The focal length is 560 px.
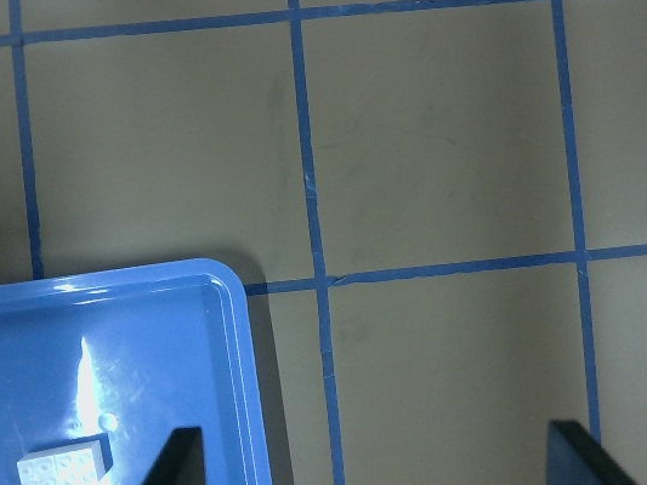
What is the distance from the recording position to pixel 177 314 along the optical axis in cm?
49.9

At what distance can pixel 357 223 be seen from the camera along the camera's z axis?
1.644ft

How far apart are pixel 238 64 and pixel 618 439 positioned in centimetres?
48.2

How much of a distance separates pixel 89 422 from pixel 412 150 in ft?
1.222

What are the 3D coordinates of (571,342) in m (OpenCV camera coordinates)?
(0.225, 0.091, 0.511)

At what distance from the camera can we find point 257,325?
0.502 meters

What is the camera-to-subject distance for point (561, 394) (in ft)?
1.681

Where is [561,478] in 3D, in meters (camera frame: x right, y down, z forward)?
(0.057, 0.057, 0.136)

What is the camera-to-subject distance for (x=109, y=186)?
494 mm

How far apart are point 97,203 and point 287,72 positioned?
20.1cm

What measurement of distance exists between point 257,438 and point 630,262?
36.6 cm

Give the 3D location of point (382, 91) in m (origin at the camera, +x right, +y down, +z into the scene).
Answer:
(0.053, -0.134, 0.497)

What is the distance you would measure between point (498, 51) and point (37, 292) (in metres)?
0.446

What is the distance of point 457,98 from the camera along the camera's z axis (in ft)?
1.639

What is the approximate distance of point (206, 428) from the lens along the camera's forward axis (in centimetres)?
50.3

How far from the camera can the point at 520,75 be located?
19.71 inches

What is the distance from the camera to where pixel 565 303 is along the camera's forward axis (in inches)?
20.06

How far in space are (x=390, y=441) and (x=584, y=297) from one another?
219 mm
